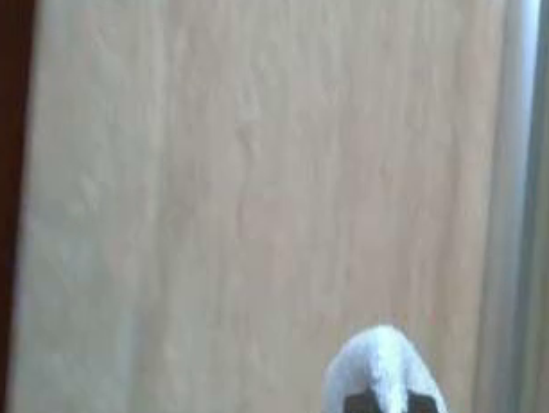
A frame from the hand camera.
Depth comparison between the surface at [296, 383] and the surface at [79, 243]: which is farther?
the surface at [296, 383]

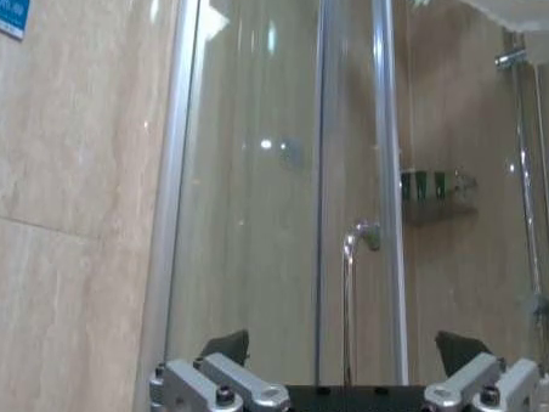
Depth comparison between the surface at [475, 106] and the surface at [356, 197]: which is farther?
the surface at [475, 106]

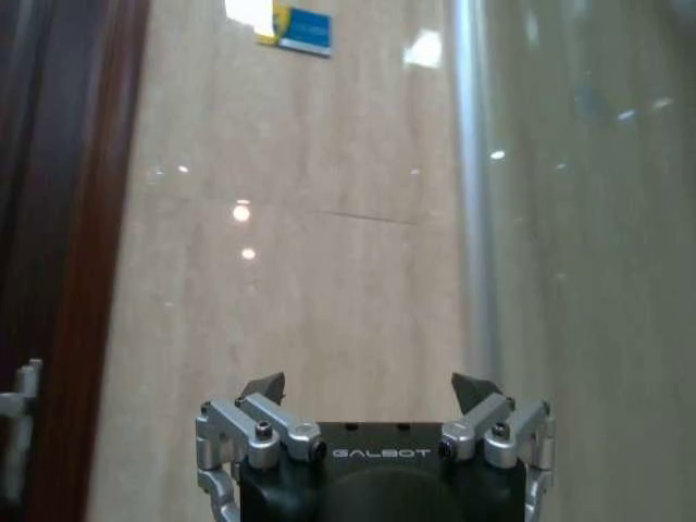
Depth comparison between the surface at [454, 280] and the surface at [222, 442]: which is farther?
the surface at [454, 280]

